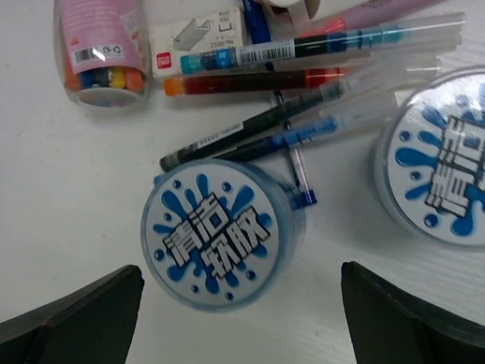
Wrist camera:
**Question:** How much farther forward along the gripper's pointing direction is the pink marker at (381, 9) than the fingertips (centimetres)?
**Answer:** 12.2

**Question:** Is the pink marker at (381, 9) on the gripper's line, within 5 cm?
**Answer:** no

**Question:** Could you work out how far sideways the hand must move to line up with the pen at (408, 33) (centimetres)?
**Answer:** right by 8.3

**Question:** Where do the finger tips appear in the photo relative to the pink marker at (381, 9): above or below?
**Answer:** below

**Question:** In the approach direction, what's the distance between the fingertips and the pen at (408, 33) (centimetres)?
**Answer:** 10.9

